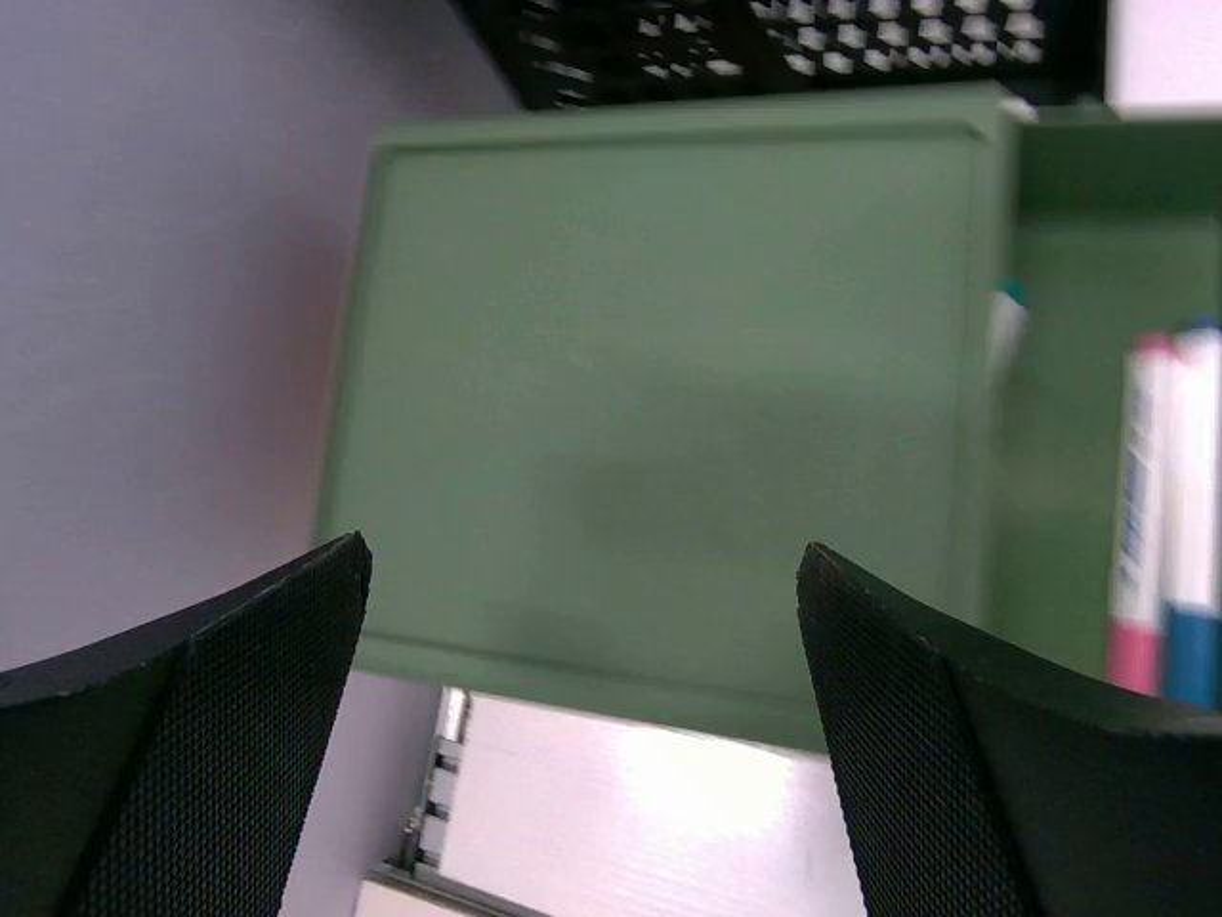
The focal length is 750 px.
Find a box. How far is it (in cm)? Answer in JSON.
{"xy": [669, 383], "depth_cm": 22.0}
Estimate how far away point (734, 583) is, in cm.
20.6
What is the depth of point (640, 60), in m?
0.30
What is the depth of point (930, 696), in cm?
8.6
